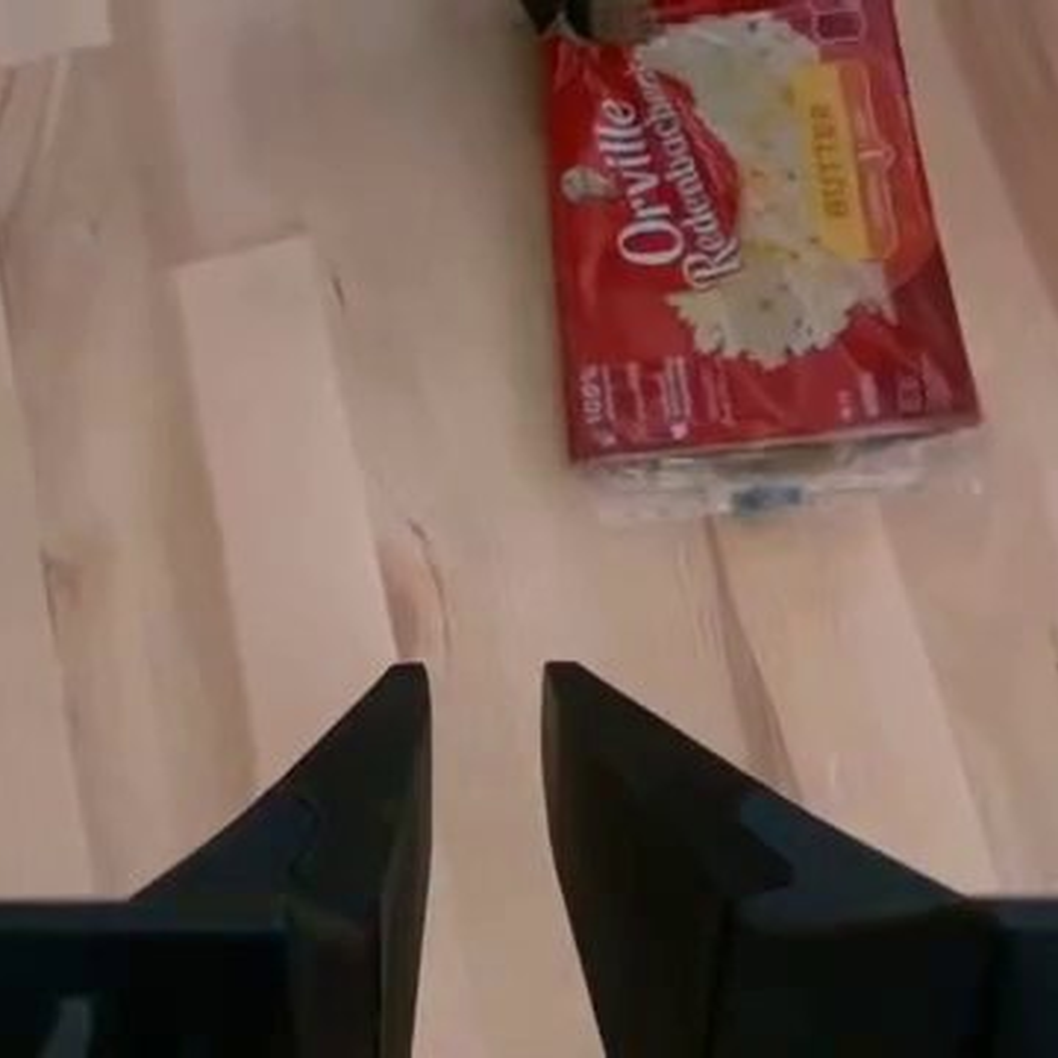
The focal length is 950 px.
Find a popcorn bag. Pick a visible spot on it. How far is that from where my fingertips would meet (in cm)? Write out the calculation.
Where the fingertips would meet: pixel (498, 698), depth: about 10.9 cm
Popcorn bag: pixel (768, 371), depth: about 24.8 cm
Forward = object depth - fingertip depth = 24.8 - 10.9 = 13.9 cm
Right of the fingertips: about 8.4 cm
Down from the fingertips: about -6.2 cm
Straight-line distance = sqrt(forward^2 + right^2 + down^2) = sqrt(13.9^2 + 8.4^2 + (-6.2)^2) = 17.4 cm
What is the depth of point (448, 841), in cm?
24.5
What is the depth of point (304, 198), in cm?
28.1
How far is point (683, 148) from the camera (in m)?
0.260
